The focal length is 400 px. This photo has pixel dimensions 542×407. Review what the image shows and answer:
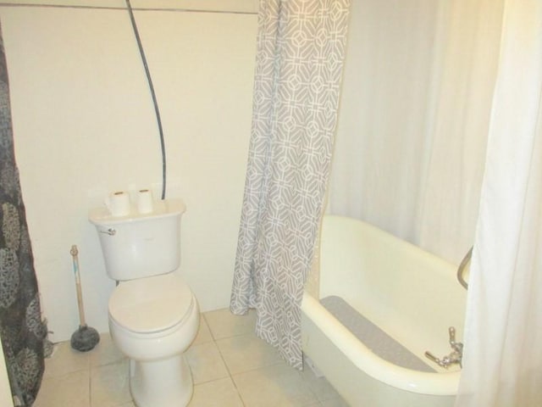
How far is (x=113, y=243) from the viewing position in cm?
202

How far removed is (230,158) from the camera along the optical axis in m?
2.38

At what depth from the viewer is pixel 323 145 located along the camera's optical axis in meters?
1.60

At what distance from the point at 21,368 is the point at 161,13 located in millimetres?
1750

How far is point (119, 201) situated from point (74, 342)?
874mm

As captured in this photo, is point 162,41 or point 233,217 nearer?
point 162,41

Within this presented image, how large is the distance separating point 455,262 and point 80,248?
1936mm

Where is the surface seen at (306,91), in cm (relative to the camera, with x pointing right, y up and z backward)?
(15, 45, -164)

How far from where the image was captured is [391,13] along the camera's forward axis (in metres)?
2.08

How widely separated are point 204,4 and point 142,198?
1.04 metres

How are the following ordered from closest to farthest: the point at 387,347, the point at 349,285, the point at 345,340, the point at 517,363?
1. the point at 517,363
2. the point at 345,340
3. the point at 387,347
4. the point at 349,285

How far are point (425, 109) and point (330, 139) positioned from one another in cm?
68

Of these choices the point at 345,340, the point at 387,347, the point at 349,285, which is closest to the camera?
the point at 345,340

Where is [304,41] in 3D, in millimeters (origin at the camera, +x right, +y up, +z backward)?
(133, 646, -1611)

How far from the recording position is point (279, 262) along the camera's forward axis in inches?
75.4

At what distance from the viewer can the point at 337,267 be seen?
8.07ft

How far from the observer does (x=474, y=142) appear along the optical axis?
1700 millimetres

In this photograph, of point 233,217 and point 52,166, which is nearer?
point 52,166

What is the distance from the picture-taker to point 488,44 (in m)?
1.58

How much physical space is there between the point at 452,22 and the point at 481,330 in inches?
51.6

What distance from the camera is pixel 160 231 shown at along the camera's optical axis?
2094 millimetres

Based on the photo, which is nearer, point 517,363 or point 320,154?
point 517,363

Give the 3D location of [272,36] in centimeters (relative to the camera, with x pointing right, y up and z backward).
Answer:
(1, 73, -177)
